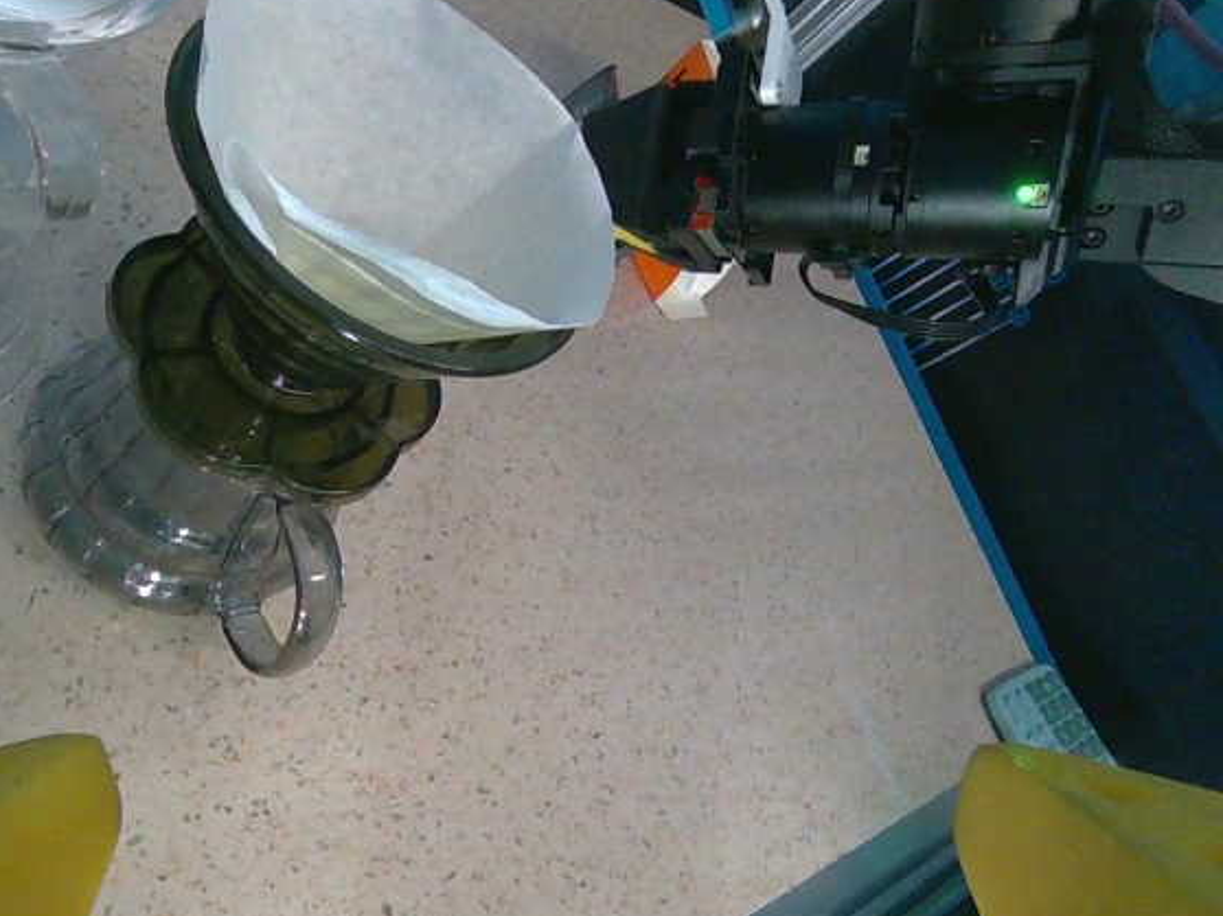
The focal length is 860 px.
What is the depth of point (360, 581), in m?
0.34
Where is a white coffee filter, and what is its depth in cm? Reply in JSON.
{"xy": [413, 147], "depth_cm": 22.5}
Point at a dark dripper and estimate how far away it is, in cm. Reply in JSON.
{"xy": [292, 399], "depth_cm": 23.9}
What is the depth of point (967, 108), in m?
0.27
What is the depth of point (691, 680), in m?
0.43
